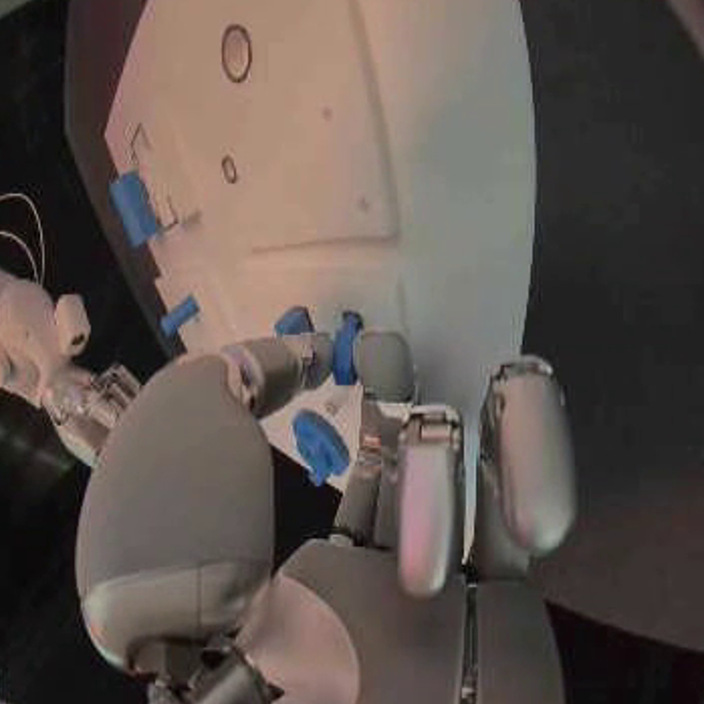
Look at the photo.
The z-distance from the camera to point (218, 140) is 0.124 meters.
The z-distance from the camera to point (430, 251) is 0.103 meters.
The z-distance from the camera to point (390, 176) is 0.095 meters.
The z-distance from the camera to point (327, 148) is 0.098 meters.
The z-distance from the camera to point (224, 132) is 0.119 meters.
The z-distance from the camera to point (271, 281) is 0.162 meters.
